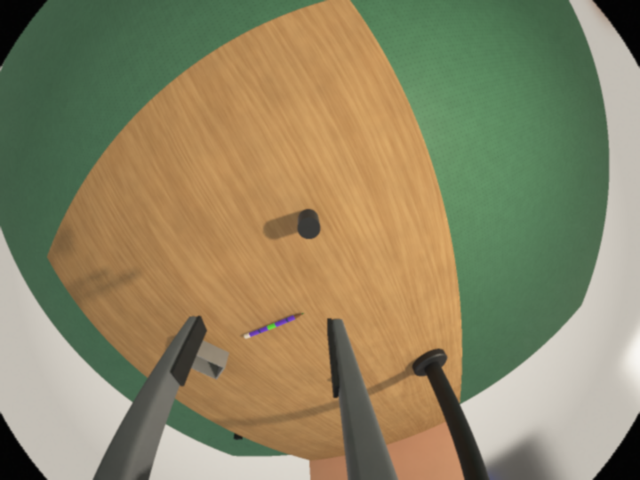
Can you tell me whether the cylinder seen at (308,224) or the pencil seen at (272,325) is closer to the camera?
cylinder

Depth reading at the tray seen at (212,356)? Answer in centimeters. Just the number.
35.8

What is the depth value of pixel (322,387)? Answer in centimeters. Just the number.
45.9

